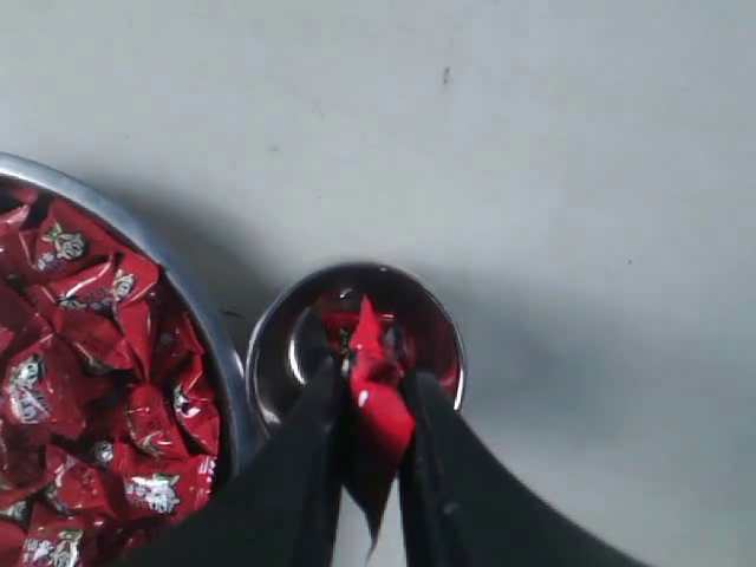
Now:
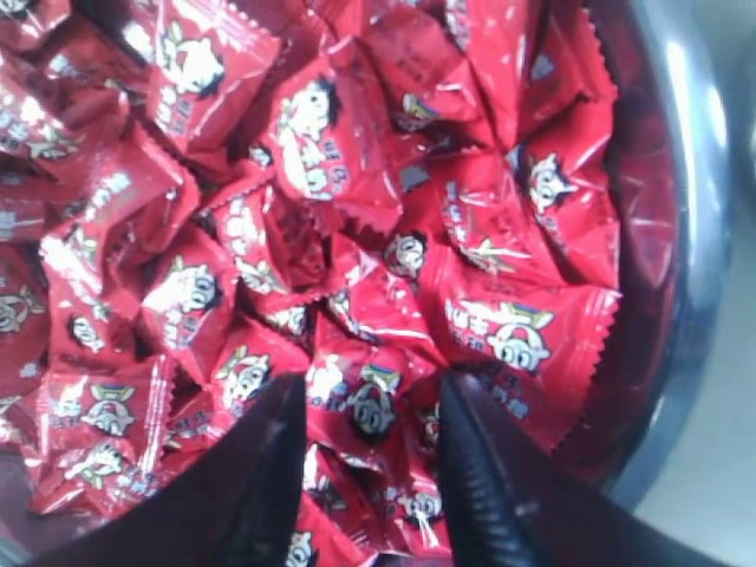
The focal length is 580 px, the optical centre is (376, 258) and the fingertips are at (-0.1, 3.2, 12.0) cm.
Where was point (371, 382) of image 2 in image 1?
[65, 539]
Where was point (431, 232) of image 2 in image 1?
[117, 435]
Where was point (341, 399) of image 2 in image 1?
[46, 556]
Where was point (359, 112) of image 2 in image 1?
[58, 372]
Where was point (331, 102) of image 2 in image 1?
[40, 368]
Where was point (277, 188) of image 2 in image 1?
[5, 419]
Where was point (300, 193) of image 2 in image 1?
[18, 421]
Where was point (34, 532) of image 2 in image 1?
out of view
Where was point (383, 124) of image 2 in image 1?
[74, 376]
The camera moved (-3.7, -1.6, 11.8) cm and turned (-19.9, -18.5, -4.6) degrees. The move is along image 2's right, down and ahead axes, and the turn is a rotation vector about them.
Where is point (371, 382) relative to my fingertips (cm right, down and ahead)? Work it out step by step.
In image 1: (65, 539)
Lens distortion: small
With the camera's turn undone = (65, 539) rotated by (19.9, 18.5, 4.6) degrees = (284, 288)
Shift in y = 288 - 382 = -94 px
Pixels from centre = 288 - 258 = 30 px
Depth = (focal length · move down - pixels from centre · move ahead) / shift = (580 · (-1.6) - 30 · 11.8) / (-94) = (-928 - 354) / (-94) = -1282 / (-94) = 13.6 cm
Right of the camera = (x - centre x) · depth / focal length = (371 - 376) · 13.6 / 580 = -0.1 cm
Down from the camera = (y - centre y) · depth / focal length = (382 - 258) · 13.6 / 580 = 2.9 cm
Offset = (right, down, depth) - fingertips = (-0.1, 2.9, 13.6) - (-0.1, 3.2, 12.0) = (0.0, -0.3, 1.6) cm
Between the fingers? no
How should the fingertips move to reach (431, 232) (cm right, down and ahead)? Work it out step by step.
In image 1: (117, 435)
Lens distortion: small
With the camera's turn undone = (117, 435) rotated by (19.9, 18.5, 4.6) degrees = (322, 210)
Shift in x = 322 - 431 = -109 px
Pixels from centre = 322 - 376 = -54 px
Depth = (focal length · move right - pixels from centre · move ahead) / shift = (580 · (-3.7) - (-54) · 11.8) / (-109) = (-2146 - (-637.2)) / (-109) = -1508.8 / (-109) = 13.8 cm
Right of the camera = (x - centre x) · depth / focal length = (431 - 376) · 13.8 / 580 = 1.3 cm
Down from the camera = (y - centre y) · depth / focal length = (232 - 258) · 13.8 / 580 = -0.6 cm
Offset = (right, down, depth) - fingertips = (1.3, -0.6, 13.8) - (-0.1, 3.2, 12.0) = (1.4, -3.8, 1.8) cm
Between the fingers? no
